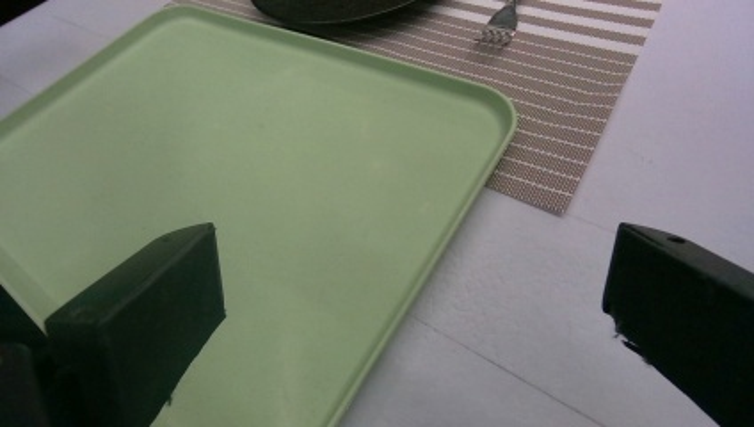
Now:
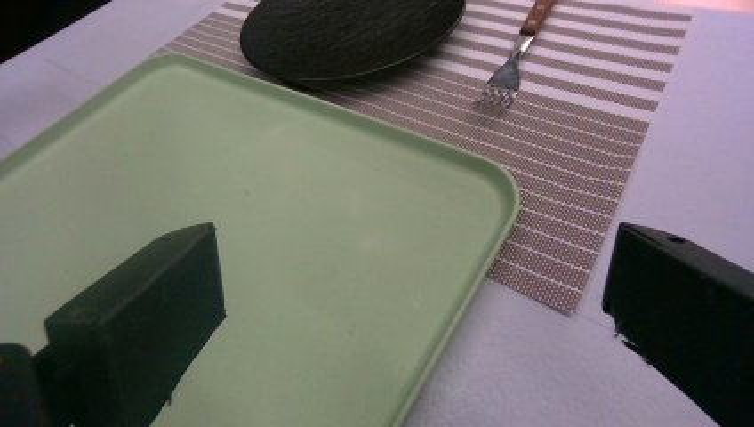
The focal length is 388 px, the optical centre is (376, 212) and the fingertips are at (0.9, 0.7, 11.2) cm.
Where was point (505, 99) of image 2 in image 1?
[504, 38]
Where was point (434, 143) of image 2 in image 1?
[437, 74]
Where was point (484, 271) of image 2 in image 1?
[483, 182]
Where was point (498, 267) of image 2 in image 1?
[497, 179]
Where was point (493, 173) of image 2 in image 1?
[493, 100]
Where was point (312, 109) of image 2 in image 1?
[319, 51]
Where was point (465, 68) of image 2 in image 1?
[465, 13]
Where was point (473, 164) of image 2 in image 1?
[474, 93]
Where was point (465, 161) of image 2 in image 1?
[466, 90]
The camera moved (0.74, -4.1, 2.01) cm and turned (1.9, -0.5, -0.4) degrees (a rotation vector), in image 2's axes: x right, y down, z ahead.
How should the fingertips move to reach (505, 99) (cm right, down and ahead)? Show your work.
In image 1: (504, 38)
Lens distortion: small
Without the rotation = (504, 38) rotated by (-1.9, 0.5, 0.4) degrees = (507, 54)
Parallax in y = 54 - 99 = -45 px
Pixels from centre = 54 - 212 = -158 px
Depth = (focal length * move down - pixels from centre * move ahead) / parallax = (388 * (-4.1) - (-158) * 2.01) / (-45) = (-1590.8 - (-317.58)) / (-45) = -1273.22 / (-45) = 28.3 cm
Right of the camera ~ 9.5 cm
Down from the camera ~ -8.3 cm
From the fingertips = (right, down, depth) - fingertips = (9.5, -8.3, 28.3) - (0.9, 0.7, 11.2) = (8.6, -9.0, 17.1) cm
Between the fingers? no
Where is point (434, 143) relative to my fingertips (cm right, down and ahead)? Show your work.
In image 1: (437, 74)
Lens distortion: small
Without the rotation = (437, 74) rotated by (-1.9, 0.5, 0.4) degrees = (441, 89)
Parallax in y = 89 - 143 = -54 px
Pixels from centre = 89 - 212 = -123 px
Depth = (focal length * move down - pixels from centre * move ahead) / parallax = (388 * (-4.1) - (-123) * 2.01) / (-54) = (-1590.8 - (-247.23)) / (-54) = -1343.57 / (-54) = 24.9 cm
Right of the camera = (x - centre x) * depth / focal length = (434 - 376) * 24.9 / 388 = 3.7 cm
Down from the camera = (y - centre y) * depth / focal length = (143 - 212) * 24.9 / 388 = -4.4 cm
From the fingertips = (right, down, depth) - fingertips = (3.7, -4.4, 24.9) - (0.9, 0.7, 11.2) = (2.8, -5.1, 13.7) cm
Between the fingers? no
